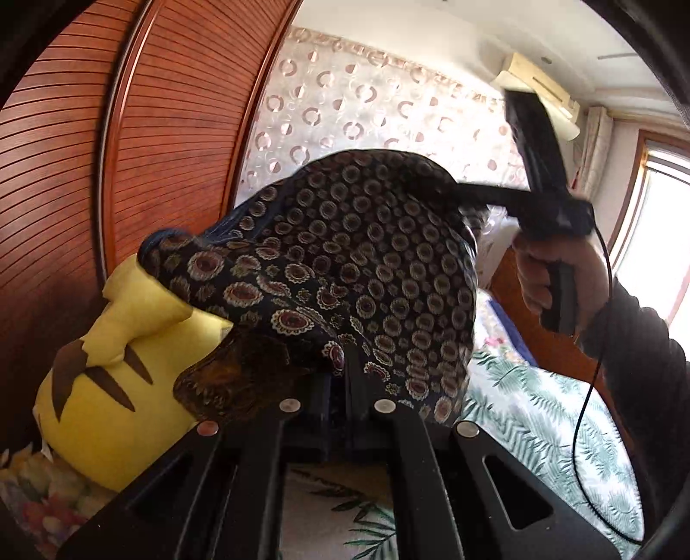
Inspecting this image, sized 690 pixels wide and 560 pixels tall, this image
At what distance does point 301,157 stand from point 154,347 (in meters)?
1.774

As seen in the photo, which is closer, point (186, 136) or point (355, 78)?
point (186, 136)

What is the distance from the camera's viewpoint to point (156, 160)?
1.618 feet

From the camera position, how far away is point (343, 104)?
60.22 inches

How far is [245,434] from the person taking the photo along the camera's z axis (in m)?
0.067

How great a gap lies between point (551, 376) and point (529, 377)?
0.075 m

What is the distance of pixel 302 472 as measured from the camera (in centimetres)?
12.4

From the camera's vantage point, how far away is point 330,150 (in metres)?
1.693

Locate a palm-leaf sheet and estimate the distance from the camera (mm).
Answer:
(538, 409), 256 mm

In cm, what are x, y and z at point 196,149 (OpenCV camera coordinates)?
(-43.6, -42.8, 64.4)

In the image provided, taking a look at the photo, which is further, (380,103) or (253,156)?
(253,156)

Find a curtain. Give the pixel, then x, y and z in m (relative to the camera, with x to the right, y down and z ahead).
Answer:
[367, 99], at (0.193, -1.319, 1.496)

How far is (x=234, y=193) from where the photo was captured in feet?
3.453

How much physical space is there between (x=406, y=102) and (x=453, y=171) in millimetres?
607

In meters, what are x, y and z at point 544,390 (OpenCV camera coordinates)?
(0.312, 0.152, 0.294)

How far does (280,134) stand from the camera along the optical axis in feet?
5.433

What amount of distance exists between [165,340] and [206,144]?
692 mm

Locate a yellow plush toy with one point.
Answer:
(112, 387)

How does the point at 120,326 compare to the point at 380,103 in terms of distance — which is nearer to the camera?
the point at 120,326

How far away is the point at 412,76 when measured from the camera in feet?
4.503
